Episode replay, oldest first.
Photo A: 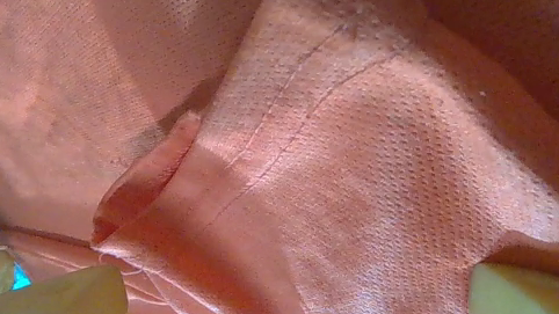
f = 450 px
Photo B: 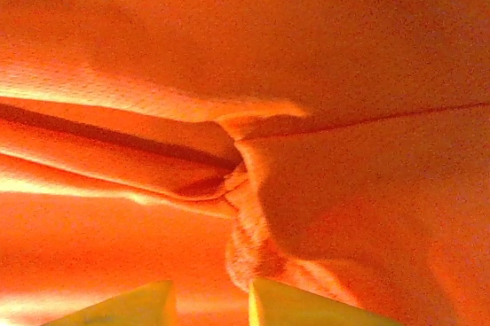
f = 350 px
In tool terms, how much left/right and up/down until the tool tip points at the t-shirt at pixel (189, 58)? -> 0.006 m left, then 0.058 m up.
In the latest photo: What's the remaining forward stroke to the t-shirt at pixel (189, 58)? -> 0.032 m.
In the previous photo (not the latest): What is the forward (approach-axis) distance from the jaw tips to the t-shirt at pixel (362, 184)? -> 0.007 m.
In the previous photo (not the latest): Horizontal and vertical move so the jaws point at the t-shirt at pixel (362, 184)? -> 0.012 m right, then 0.020 m up.
